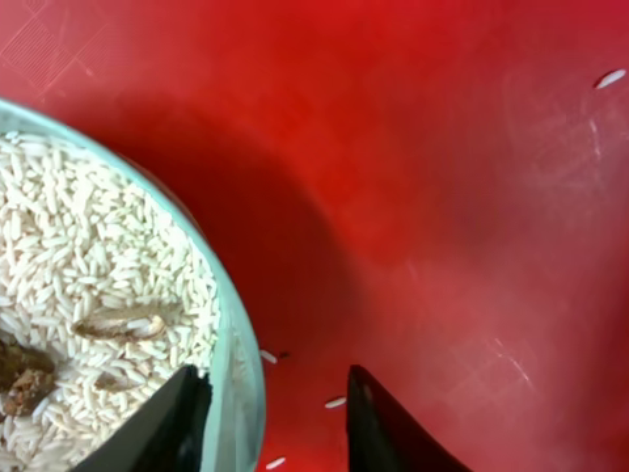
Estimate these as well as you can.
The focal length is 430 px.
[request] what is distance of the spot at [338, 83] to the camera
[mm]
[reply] About 112 mm.
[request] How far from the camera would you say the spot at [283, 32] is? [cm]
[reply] It's roughly 10.6 cm from the lens.
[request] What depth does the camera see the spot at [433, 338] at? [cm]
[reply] The camera is 13.9 cm from the spot at [433, 338].
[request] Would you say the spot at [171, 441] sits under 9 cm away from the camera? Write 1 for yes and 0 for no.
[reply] 1
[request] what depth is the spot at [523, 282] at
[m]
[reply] It's about 0.138 m away.
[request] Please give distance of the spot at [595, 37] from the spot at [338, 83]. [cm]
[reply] Straight line: 6.9 cm.
